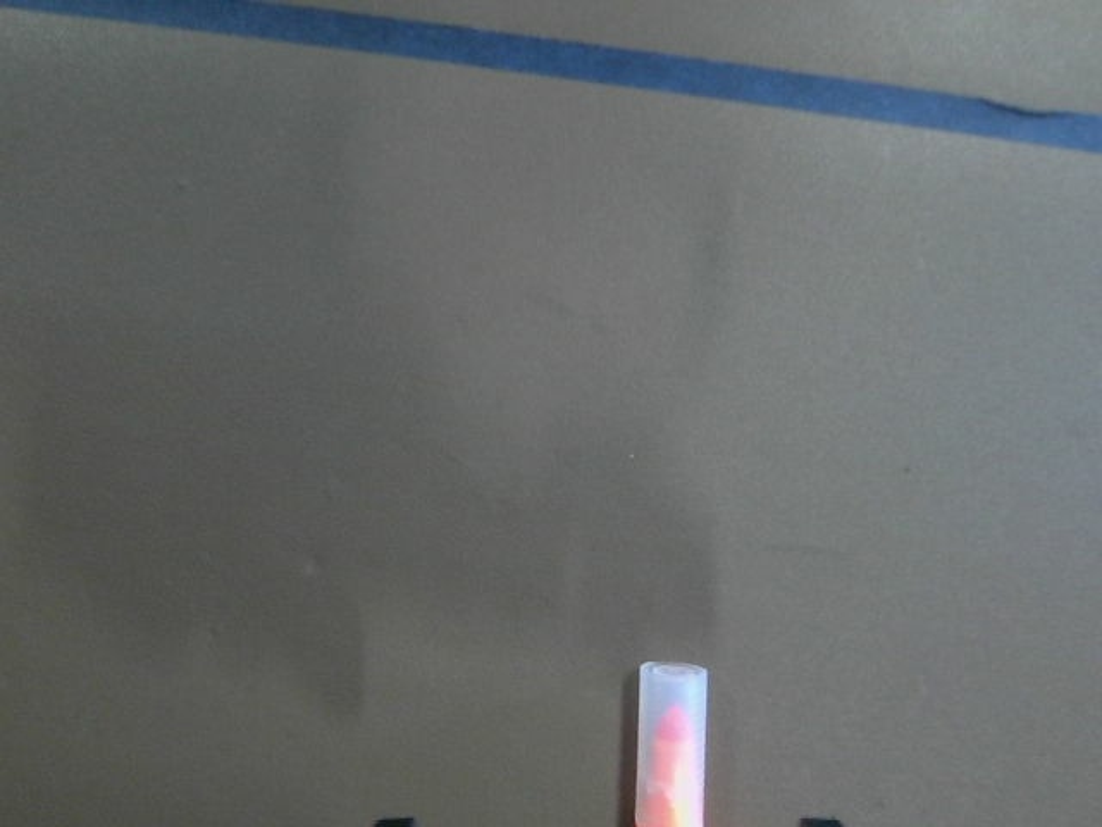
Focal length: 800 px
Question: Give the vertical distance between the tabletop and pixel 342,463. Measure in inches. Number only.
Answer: 0.0

